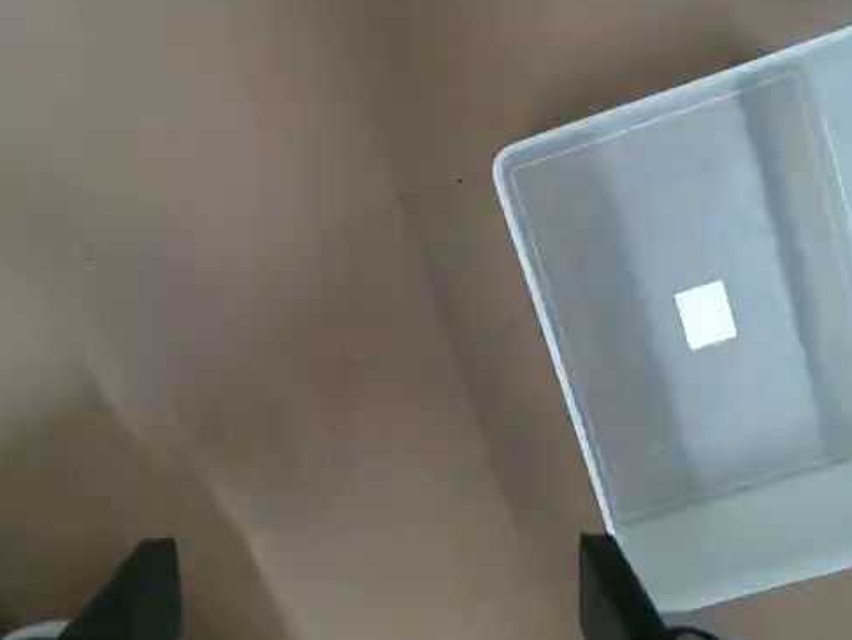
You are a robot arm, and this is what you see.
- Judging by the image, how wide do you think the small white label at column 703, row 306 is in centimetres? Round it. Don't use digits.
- four centimetres
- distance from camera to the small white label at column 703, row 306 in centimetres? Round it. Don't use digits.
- fifty centimetres
